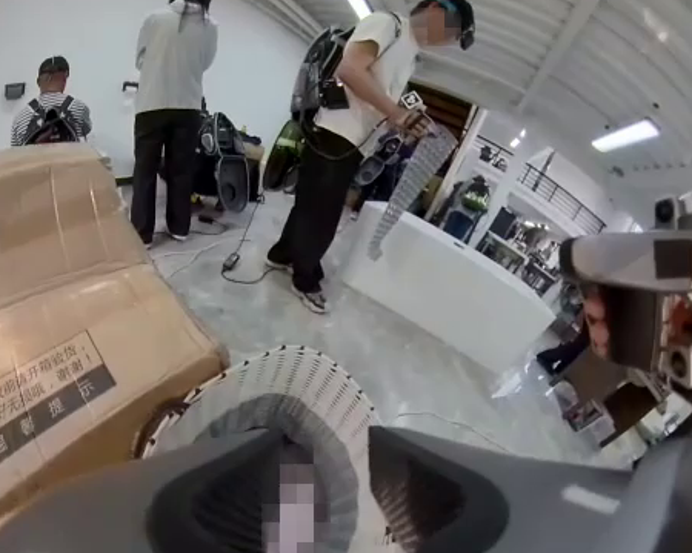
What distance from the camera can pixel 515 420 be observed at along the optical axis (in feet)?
3.569

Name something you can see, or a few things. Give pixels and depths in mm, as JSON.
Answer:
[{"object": "basket", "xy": [311, 381], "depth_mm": 428}]

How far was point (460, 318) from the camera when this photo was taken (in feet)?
4.662

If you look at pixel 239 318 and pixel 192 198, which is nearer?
pixel 239 318

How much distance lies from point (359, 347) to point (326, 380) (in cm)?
71.4

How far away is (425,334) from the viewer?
1.471 meters

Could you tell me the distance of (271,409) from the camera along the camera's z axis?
1.441 ft

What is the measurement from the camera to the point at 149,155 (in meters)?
0.899

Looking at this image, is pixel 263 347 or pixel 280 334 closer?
pixel 263 347

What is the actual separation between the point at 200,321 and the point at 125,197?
2268 millimetres

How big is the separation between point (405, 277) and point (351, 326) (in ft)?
1.649

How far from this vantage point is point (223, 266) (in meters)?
1.219

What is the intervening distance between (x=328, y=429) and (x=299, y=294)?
0.920m

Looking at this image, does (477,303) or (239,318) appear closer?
(239,318)

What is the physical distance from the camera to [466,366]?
135.6 centimetres

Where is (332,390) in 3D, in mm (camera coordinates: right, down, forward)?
(-23, 221, 410)

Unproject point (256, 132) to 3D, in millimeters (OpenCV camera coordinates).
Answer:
(-1149, -1965, 2805)

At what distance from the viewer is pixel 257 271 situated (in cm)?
132.7
